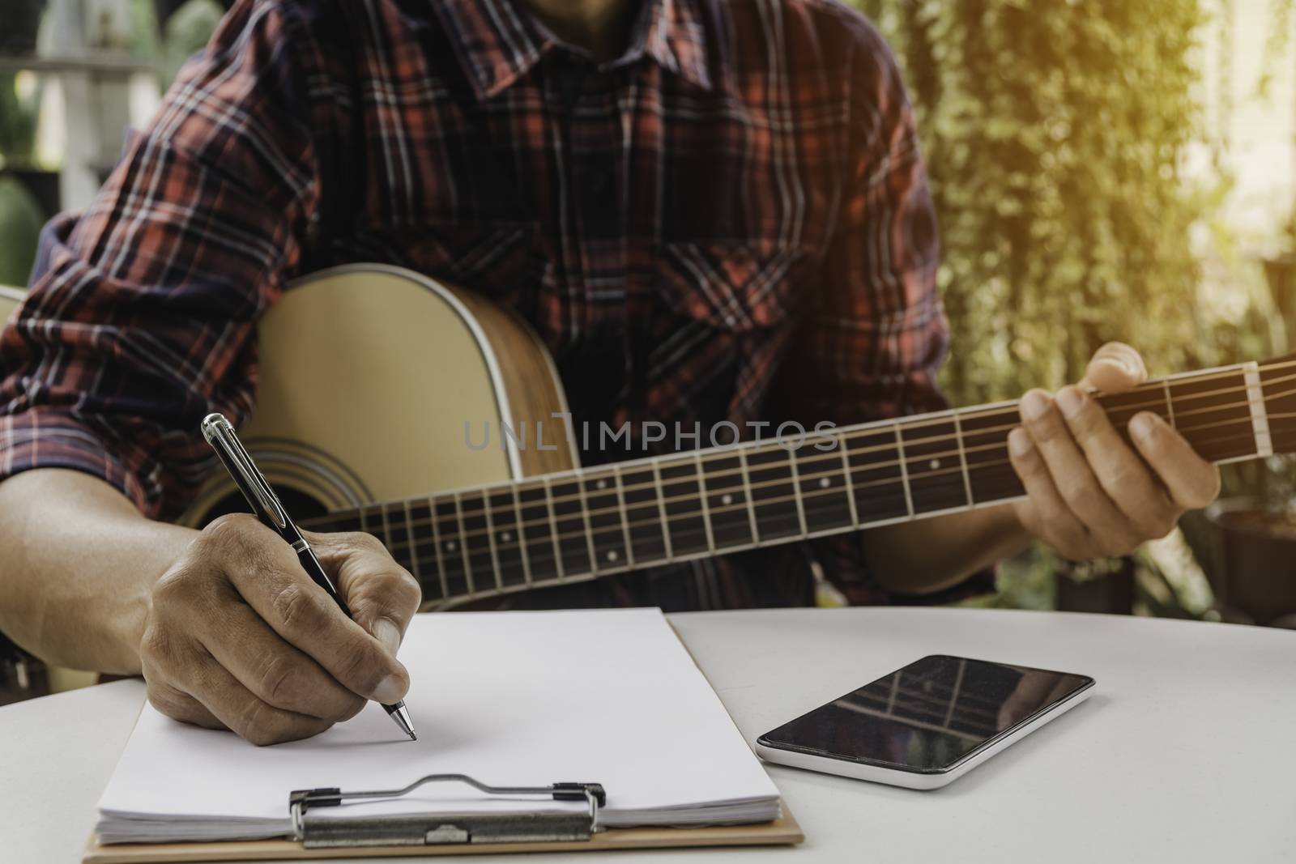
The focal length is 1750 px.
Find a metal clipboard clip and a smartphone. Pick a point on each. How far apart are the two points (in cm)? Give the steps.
Metal clipboard clip: at (444, 822), depth ≈ 53.5 cm
Smartphone: at (924, 721), depth ≈ 62.4 cm
Offset across the image ≈ 16.2 cm
Depth offset = 62.4 − 53.5 = 8.9 cm
Distance = √(offset across the image² + depth offset²) = √(16.2² + 8.9²) = 18.5 cm
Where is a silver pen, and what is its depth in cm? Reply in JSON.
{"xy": [278, 521], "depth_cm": 62.8}
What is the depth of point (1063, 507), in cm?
88.3
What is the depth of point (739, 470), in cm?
88.4
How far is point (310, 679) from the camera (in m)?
0.597
